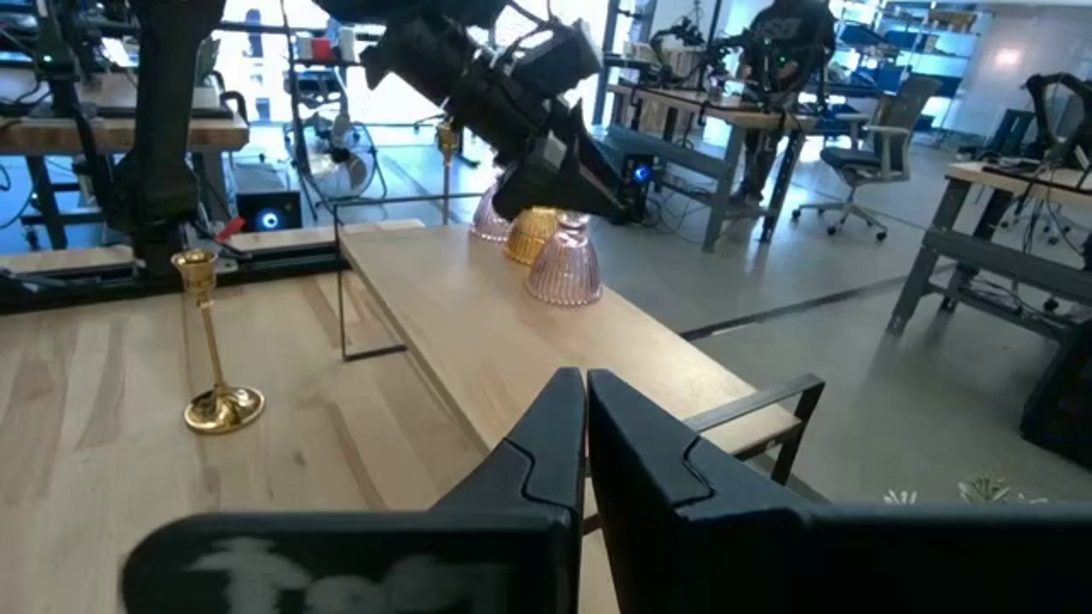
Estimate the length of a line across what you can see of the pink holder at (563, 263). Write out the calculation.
Physical size ≈ 5.4 cm
Opposite edges: (534, 260), (596, 260)
Apparent size = 596 - 534 = 62 px
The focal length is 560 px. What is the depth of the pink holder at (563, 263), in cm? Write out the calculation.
Distance from the camera = focal length · physical size / apparent size = 560 · 5.4 / 62 = 48.8 cm
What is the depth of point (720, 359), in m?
2.36
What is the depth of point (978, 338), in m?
2.75
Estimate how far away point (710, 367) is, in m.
0.41
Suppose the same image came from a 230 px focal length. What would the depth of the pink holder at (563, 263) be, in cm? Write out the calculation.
Distance from the camera = focal length · physical size / apparent size = 230 · 5.4 / 62 = 20.0 cm
